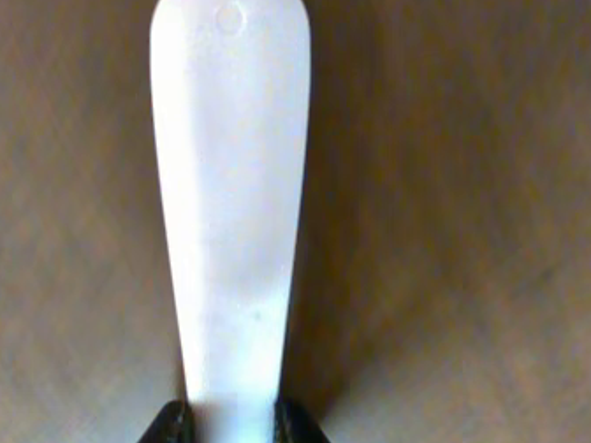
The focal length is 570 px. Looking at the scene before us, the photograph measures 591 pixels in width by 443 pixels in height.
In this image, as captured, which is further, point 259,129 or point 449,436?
point 449,436

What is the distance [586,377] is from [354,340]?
38 millimetres

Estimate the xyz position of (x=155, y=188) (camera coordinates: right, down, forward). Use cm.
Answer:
(-2.2, -0.5, 8.7)

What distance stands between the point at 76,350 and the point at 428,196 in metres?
0.062

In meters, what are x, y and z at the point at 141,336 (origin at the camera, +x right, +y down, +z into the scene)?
(-0.026, 0.019, 0.092)

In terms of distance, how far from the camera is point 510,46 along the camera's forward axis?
0.085 meters

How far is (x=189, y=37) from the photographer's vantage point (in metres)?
0.072

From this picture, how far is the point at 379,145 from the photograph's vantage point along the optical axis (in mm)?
87

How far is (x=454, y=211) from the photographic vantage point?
0.294 ft

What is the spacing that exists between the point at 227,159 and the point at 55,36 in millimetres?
33

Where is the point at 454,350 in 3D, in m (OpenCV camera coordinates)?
(0.025, 0.021, 0.094)

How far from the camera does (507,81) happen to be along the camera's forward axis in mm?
86

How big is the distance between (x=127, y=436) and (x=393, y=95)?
0.071 metres

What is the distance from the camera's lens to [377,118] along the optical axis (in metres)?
0.086

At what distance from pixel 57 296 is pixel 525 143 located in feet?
0.251

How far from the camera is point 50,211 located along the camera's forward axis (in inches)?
3.44

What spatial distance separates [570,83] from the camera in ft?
0.282

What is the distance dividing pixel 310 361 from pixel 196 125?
0.141ft

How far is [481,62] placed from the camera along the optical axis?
8.5 cm
